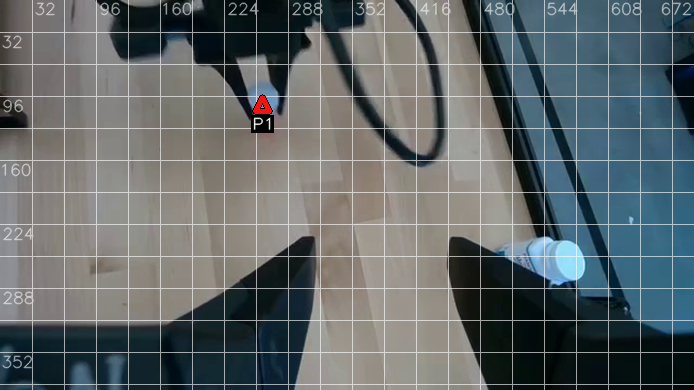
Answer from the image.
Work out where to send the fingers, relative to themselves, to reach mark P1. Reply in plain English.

The move is 8 cm left, 2 cm up and 21 cm forward.

